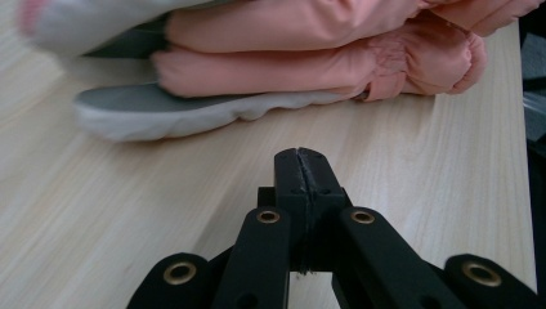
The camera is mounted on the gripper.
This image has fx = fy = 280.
### How far away does the spot at pixel (x=88, y=46) sit from the point where this was shot? Use a full sentence.
From where the picture was taken, the spot at pixel (x=88, y=46) is about 10.6cm away.

### In three-dimensional space, how far apart are the spot at pixel (x=10, y=161) and the spot at pixel (x=264, y=125)? Use a full sentence.
The segment joining the spot at pixel (x=10, y=161) and the spot at pixel (x=264, y=125) has a length of 12.1cm.

### Estimate how far the spot at pixel (x=338, y=164) lies from the spot at pixel (x=88, y=46) in the physical scene. Use a full sentence.
A string stretched from the spot at pixel (x=88, y=46) to the spot at pixel (x=338, y=164) would measure 12.3cm.

### Estimate the camera's range to the spot at pixel (x=453, y=43). Use a full sentence.
The camera is separated from the spot at pixel (x=453, y=43) by 14.9cm.

### Depth to the spot at pixel (x=10, y=161), please. Use a full sentence.
The estimated depth of the spot at pixel (x=10, y=161) from the camera is 12.8cm.

### Quick one: depth of the spot at pixel (x=338, y=164)? Use a full sentence.
The estimated depth of the spot at pixel (x=338, y=164) from the camera is 15.0cm.

### does the spot at pixel (x=200, y=216) sit closer to the lens than the spot at pixel (x=264, y=125) does
yes

